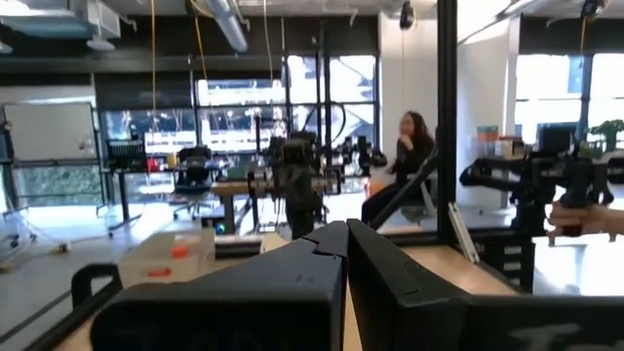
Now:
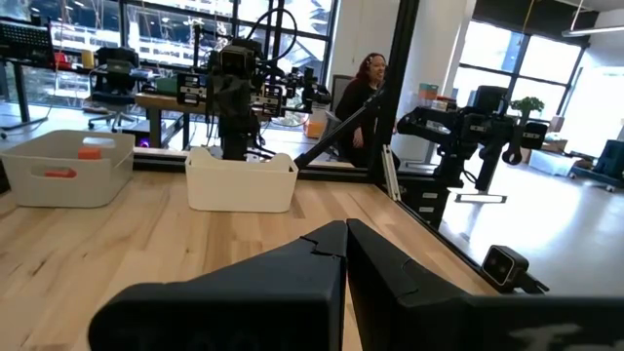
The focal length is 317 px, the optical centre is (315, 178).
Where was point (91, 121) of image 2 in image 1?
[175, 212]
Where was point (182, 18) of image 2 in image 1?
[244, 109]
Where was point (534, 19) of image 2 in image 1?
[592, 41]
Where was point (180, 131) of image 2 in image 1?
[250, 210]
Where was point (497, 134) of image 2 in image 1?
[576, 175]
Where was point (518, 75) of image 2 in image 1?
[589, 98]
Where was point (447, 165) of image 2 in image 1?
[524, 215]
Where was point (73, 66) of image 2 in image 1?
[161, 168]
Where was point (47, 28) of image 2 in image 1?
[142, 141]
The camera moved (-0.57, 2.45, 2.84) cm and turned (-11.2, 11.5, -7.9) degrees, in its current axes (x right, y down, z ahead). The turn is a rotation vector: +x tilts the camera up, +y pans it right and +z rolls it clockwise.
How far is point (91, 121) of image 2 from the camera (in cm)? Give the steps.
Match in image 1: (175, 212)
Lens distortion: small
Corrected for the turn = (175, 212) rotated by (11.2, -11.5, 7.9) degrees = (90, 123)
Disparity in y = 123 − 121 = 2 px, too small to triangulate
Depth ≈ 377.2 cm
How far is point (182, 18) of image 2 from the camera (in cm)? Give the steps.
Match in image 1: (244, 109)
Lens distortion: small
Corrected for the turn = (244, 109) rotated by (11.2, -11.5, 7.9) degrees = (182, 17)
Disparity in y = 17 − 18 = -1 px, too small to triangulate
Depth ≈ 380.3 cm
